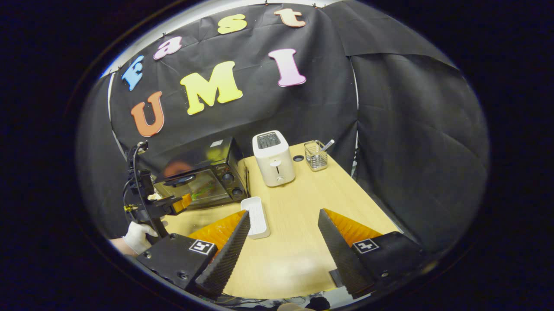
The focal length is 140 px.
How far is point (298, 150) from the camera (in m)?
0.733
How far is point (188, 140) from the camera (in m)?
0.747
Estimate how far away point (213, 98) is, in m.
0.674
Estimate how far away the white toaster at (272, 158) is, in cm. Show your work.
Real span ~ 11.7 cm
Opposite edges: (257, 163), (290, 153)
Span in pixels = sqrt((290 - 257)**2 + (163 - 153)**2) = 34 px
Depth = focal length * real span / span in pixels = 140 * 11.7 / 34 = 48.2 cm
